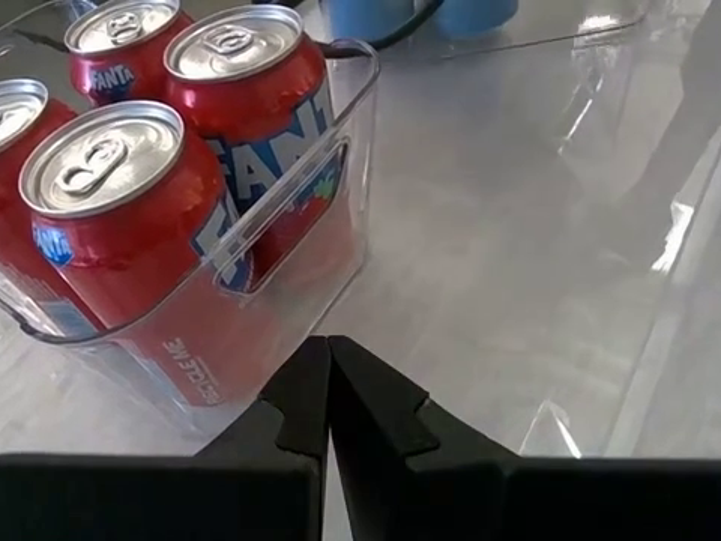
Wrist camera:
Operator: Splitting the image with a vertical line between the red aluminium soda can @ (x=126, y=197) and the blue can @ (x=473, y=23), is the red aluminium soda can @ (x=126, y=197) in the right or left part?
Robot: left
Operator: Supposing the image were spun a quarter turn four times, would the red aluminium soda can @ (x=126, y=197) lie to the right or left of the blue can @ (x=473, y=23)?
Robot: left
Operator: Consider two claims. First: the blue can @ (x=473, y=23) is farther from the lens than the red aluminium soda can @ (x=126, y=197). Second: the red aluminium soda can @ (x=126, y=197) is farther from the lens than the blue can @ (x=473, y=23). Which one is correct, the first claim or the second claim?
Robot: the first claim
